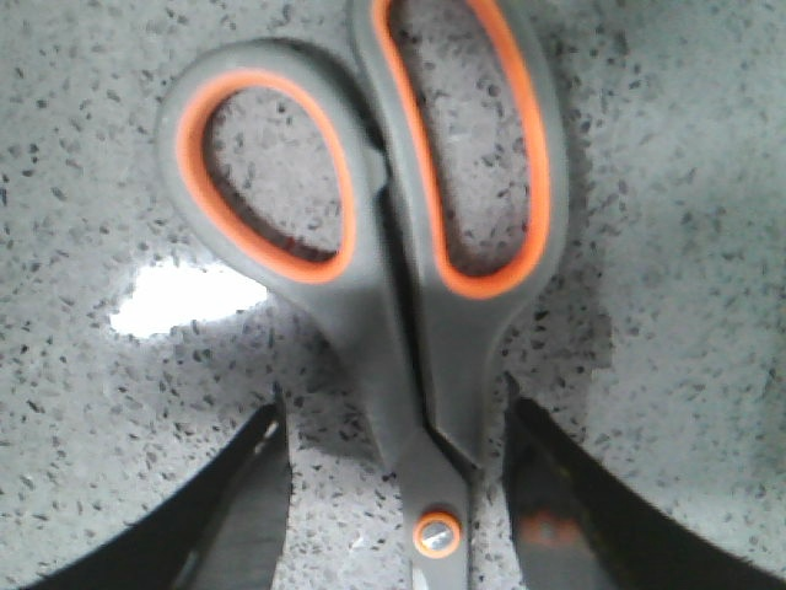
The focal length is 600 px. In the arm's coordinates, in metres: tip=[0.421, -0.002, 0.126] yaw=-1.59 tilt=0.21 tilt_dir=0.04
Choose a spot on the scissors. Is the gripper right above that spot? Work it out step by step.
Scissors: at (413, 328)
Where the gripper would land: (401, 430)
Error right in the image: about 0.004 m
Error up in the image: about 0.021 m
Image right, in the arm's axes = (cos(yaw), sin(yaw)) = (cos(-1.59), sin(-1.59)) = (-0.019, -1.000)
Image up, in the arm's axes = (-sin(yaw), cos(yaw)) = (1.000, -0.019)
Move = error right * image right + error up * image up = 0.004 * (-0.019, -1.000) + 0.021 * (1.000, -0.019) = (0.021, -0.004) m
New position = tip + move = (0.421, -0.002) + (0.021, -0.004) = (0.442, -0.006) m
Length of the move = sqrt(0.021^2 + (-0.004)^2) = 0.021 m
Lined up (within 0.02 m)? 0.021 >= 0.02, so no
